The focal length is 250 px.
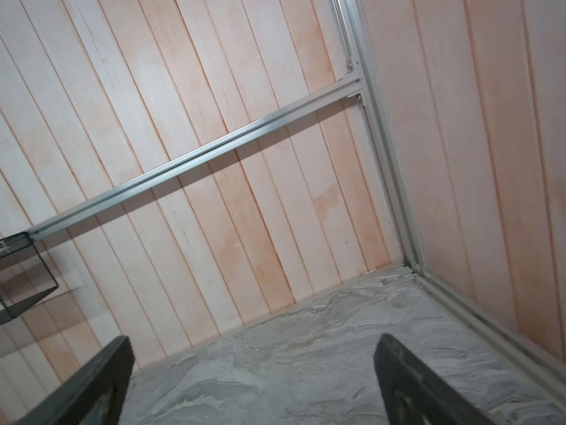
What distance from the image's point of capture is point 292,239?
1.901 ft

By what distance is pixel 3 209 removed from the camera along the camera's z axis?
0.49m

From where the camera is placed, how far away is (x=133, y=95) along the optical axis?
48.2 centimetres

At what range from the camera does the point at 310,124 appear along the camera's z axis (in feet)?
1.75

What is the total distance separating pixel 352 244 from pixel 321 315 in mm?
161

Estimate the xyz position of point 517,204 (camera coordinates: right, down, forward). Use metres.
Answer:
(0.271, -0.009, 0.328)

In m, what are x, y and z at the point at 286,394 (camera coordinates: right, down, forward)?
(0.003, 0.271, 0.411)

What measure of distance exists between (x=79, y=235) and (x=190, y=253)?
0.839 feet

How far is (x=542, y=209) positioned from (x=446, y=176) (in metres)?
0.13

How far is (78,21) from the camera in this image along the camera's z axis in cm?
44.4

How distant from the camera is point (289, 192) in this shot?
1.829 ft

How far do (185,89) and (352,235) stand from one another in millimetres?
464

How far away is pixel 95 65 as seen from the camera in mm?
463

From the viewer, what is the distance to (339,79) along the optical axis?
52.0 cm

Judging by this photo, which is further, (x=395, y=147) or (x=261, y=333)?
(x=261, y=333)

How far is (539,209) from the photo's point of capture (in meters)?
0.31

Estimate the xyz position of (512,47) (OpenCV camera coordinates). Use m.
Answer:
(0.220, -0.149, 0.267)

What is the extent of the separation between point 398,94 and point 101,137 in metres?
0.58

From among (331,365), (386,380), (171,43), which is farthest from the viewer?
(171,43)

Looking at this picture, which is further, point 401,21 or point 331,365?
point 331,365

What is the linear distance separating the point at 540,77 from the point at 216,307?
0.61 meters

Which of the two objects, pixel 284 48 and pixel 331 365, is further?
pixel 284 48

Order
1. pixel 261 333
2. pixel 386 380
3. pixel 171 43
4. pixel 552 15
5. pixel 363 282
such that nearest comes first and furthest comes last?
pixel 386 380, pixel 552 15, pixel 171 43, pixel 261 333, pixel 363 282
